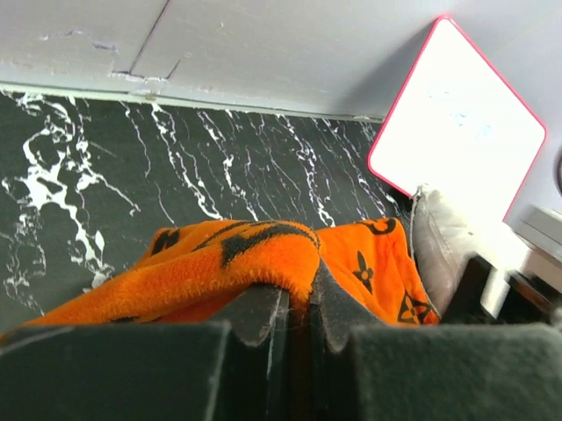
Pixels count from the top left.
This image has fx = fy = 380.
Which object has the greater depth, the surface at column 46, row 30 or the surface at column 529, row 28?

surface at column 529, row 28

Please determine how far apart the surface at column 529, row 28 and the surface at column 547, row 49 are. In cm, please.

6.3

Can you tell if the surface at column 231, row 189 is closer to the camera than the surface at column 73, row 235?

no

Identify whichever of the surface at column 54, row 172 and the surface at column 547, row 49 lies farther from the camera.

surface at column 547, row 49

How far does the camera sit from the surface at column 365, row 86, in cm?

71.0

